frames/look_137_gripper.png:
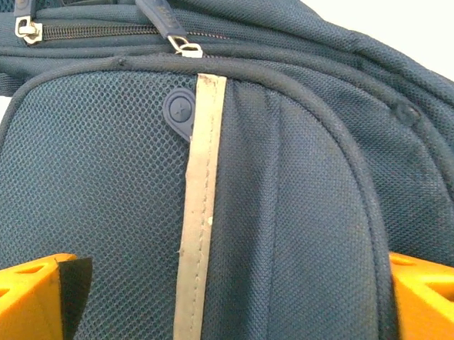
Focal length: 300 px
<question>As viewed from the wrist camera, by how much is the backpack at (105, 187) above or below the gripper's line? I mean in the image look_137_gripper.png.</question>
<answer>Up: 0.5 inches.</answer>
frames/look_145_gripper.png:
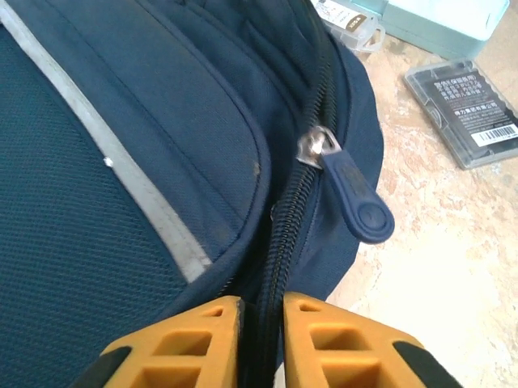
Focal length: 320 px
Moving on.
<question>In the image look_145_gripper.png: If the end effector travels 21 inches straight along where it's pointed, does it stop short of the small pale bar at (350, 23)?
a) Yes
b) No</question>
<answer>b) No</answer>
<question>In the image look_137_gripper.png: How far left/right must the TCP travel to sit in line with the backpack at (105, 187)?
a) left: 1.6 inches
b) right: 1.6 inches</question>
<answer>a) left: 1.6 inches</answer>
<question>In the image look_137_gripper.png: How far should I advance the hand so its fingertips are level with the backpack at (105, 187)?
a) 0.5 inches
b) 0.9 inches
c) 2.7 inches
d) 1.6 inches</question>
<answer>b) 0.9 inches</answer>
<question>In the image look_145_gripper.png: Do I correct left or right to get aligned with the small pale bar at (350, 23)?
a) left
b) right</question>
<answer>b) right</answer>
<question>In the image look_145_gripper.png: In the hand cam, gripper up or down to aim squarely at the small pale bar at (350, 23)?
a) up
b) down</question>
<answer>a) up</answer>
